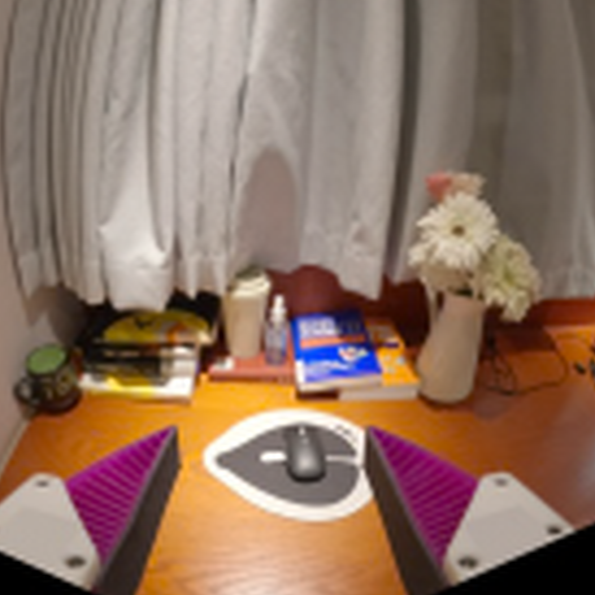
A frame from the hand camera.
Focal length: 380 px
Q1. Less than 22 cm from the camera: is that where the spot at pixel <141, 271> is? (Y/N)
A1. N

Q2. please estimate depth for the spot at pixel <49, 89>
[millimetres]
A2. It's 431 mm away.

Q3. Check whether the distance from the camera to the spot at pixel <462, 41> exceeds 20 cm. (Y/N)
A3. Y

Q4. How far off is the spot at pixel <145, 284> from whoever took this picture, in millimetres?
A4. Its depth is about 512 mm.

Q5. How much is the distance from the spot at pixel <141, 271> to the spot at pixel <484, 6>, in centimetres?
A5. Approximately 78.8 cm.

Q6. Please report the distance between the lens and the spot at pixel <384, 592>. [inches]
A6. 13.6 in or so.

